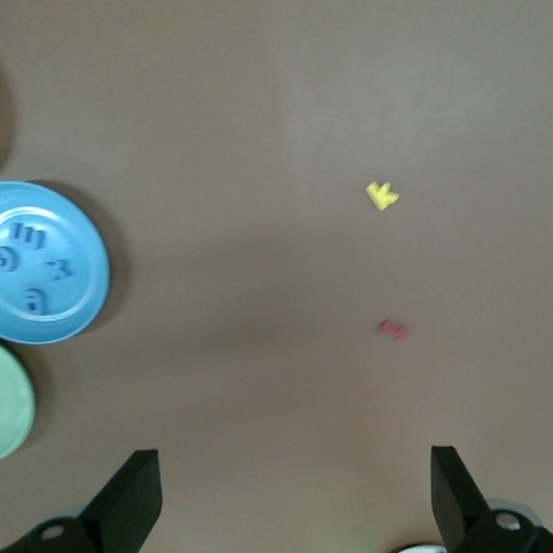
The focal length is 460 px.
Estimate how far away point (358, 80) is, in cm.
51.7
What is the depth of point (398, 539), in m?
0.681
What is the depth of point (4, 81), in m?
0.518
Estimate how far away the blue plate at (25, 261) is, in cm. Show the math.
Real size: about 20.0 cm
Edge pixels: (25, 182), (25, 342)
Apparent size = 342 - 182 = 160 px
Distance from the camera = focal length * real size / apparent size = 460 * 20.0 / 160 = 57.5 cm
